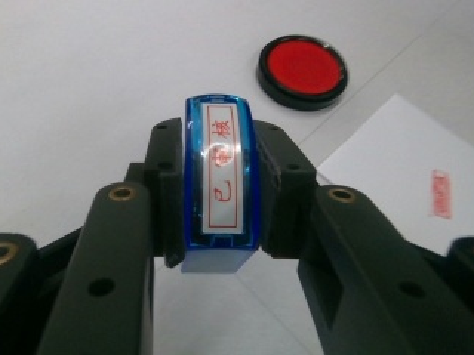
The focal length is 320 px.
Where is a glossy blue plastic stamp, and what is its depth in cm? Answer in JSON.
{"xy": [221, 191], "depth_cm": 9.6}
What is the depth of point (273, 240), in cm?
9.2
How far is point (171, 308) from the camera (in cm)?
17.2
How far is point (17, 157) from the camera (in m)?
0.207
